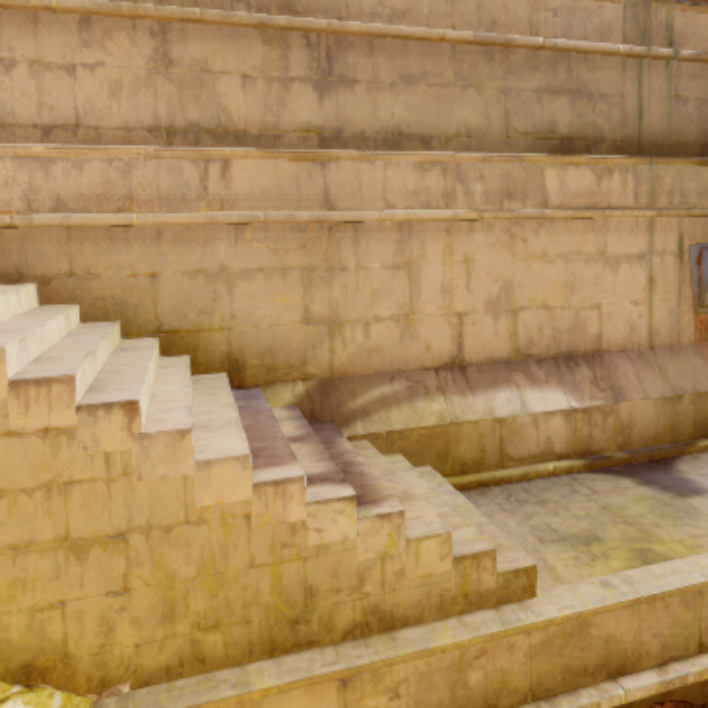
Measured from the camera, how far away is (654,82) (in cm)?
771

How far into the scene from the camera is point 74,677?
421cm

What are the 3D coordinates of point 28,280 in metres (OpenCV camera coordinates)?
(-3.12, -0.75, 6.11)

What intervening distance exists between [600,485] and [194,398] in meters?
4.54

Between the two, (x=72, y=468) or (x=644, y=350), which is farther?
(x=644, y=350)

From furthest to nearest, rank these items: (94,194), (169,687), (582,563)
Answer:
(94,194) > (582,563) > (169,687)

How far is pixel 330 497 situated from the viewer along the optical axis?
175 inches

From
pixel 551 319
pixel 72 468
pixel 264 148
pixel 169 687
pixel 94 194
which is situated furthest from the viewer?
pixel 551 319

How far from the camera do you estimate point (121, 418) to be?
3.99m

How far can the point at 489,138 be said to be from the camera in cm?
726

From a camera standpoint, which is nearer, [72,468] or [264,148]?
[72,468]

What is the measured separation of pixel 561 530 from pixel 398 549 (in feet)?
7.42

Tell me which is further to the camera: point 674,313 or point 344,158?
point 674,313

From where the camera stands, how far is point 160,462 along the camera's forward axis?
13.4 feet

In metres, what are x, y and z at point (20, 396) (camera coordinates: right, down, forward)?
(-1.95, 0.22, 3.82)

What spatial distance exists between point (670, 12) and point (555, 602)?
7462 mm

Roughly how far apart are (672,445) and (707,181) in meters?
3.55

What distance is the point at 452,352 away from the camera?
740 cm

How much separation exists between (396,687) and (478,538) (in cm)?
116

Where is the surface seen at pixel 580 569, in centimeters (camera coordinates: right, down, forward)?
(194, 179, 546)

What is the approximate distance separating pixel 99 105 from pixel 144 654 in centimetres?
492

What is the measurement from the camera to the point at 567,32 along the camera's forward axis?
727 cm

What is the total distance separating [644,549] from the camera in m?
5.71
